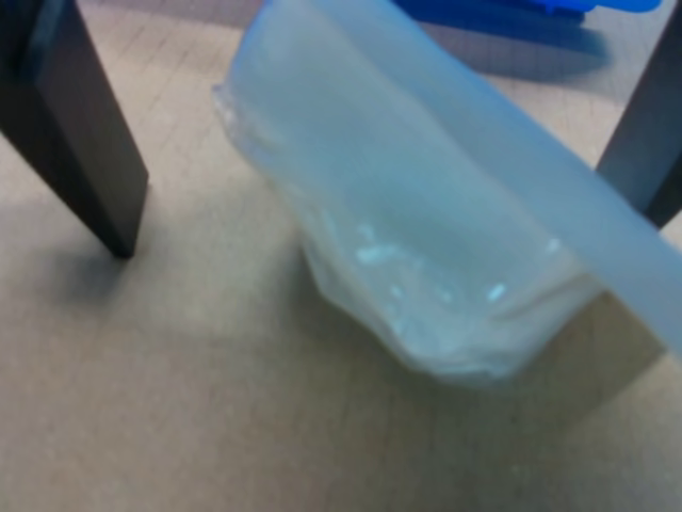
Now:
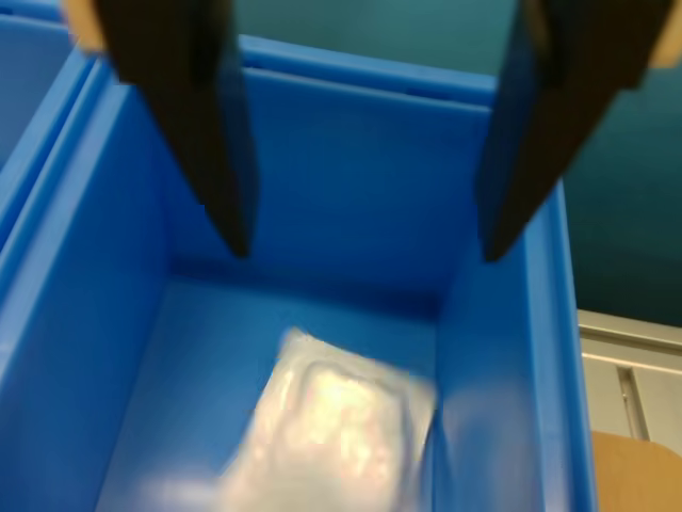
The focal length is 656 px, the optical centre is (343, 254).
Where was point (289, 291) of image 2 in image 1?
out of view
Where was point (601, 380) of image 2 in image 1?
out of view
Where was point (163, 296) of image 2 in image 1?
out of view
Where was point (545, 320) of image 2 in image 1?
out of view
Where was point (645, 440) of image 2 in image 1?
out of view
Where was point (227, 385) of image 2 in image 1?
out of view
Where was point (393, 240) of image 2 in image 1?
out of view
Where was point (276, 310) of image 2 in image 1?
out of view
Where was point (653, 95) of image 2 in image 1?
out of view
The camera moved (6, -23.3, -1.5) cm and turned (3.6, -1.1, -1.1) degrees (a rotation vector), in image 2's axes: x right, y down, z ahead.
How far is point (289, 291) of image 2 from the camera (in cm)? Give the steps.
Same point in image 1: out of view, so can't triangulate
Estimated depth ≈ 32.3 cm
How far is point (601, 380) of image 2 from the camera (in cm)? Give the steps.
Same point in image 1: out of view, so can't triangulate
Estimated depth ≈ 35.3 cm
